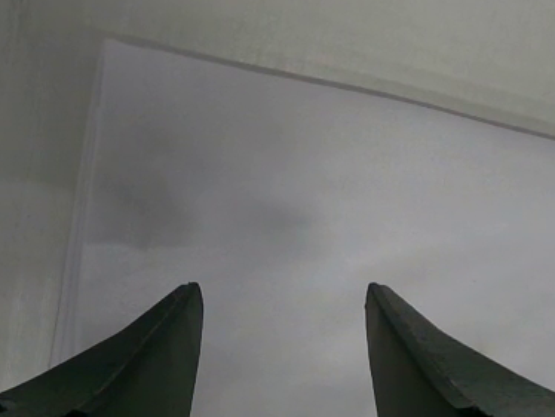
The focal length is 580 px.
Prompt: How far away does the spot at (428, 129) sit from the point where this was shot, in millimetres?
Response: That's 181 millimetres.

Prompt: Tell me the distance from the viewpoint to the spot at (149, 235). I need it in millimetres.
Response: Roughly 166 millimetres from the viewpoint.

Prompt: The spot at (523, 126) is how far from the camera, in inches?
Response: Around 7.5 inches.

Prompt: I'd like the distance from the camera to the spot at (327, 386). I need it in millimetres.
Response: The spot at (327, 386) sits about 197 millimetres away.

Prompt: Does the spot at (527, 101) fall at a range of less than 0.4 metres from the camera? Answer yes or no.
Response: yes

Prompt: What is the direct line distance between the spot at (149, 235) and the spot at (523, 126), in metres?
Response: About 0.125 metres, straight-line.

